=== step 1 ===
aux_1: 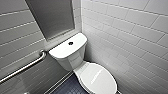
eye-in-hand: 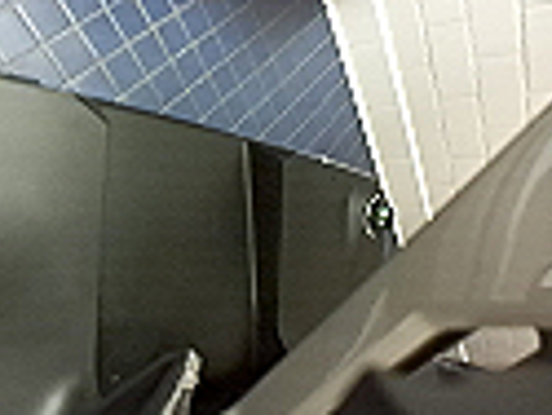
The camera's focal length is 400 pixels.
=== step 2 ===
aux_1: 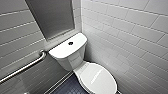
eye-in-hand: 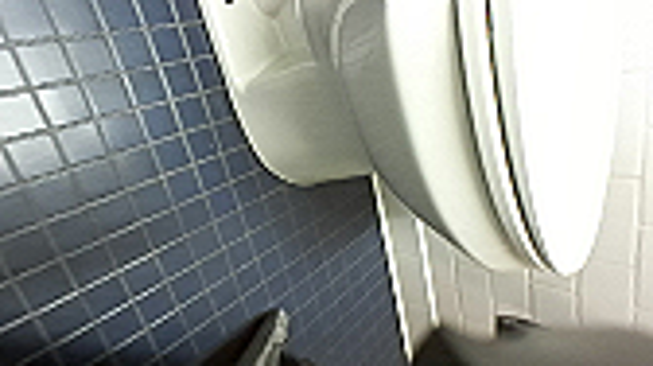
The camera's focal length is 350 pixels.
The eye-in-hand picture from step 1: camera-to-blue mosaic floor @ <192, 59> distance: 25.9 inches
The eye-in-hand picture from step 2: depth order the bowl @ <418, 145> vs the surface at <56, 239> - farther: The surface at <56, 239>
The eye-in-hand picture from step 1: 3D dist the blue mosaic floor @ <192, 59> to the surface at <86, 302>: 19.4 inches
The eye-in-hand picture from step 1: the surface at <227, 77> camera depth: 28.2 inches
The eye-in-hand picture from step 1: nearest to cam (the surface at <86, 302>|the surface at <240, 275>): The surface at <86, 302>
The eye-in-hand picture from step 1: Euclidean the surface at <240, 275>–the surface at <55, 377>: 8.4 inches
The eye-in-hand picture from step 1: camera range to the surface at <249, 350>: 17.4 inches
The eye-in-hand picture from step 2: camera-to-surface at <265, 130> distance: 22.4 inches
